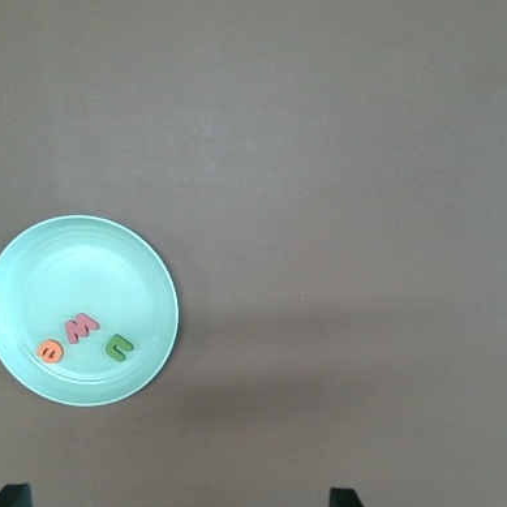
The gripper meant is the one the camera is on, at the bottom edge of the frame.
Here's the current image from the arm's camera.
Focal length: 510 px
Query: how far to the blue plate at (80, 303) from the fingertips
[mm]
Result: ~401 mm
